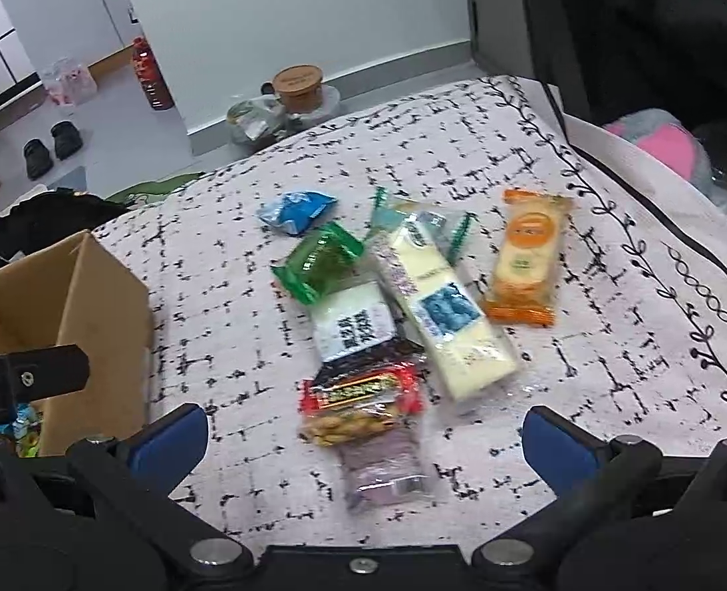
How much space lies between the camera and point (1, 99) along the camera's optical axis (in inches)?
94.11

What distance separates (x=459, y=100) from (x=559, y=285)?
23.2 centimetres

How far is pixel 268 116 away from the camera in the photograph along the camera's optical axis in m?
1.25

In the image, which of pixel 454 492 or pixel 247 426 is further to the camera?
pixel 247 426

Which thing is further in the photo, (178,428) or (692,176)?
(692,176)

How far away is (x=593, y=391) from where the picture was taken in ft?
0.85

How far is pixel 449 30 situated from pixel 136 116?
47.81 inches

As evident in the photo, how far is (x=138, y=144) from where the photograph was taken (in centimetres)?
156.7

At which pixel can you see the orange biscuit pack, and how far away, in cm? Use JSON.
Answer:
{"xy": [529, 257], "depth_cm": 29.8}

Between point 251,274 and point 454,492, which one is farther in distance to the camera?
point 251,274

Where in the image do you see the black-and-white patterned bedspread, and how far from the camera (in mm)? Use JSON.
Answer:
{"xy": [616, 370], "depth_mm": 263}

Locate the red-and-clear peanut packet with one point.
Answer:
(360, 403)

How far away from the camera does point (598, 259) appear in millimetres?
305

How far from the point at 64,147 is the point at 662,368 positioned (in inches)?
80.29

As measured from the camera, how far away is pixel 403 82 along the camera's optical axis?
146.0cm

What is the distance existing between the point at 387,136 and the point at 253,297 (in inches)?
7.92

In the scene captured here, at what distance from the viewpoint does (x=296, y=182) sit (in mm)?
438

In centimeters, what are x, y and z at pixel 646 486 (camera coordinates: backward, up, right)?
(-7.4, -3.4, 5.1)

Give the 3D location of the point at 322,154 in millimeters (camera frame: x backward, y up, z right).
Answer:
(-456, 133, -39)

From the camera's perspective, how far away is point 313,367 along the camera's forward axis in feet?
1.07
